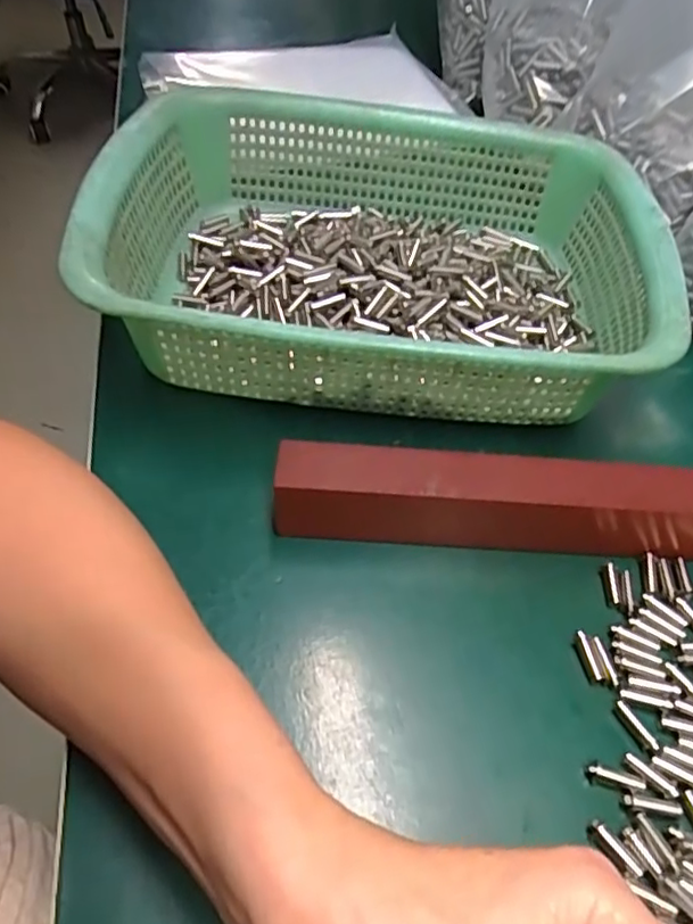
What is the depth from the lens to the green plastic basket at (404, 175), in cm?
37.3
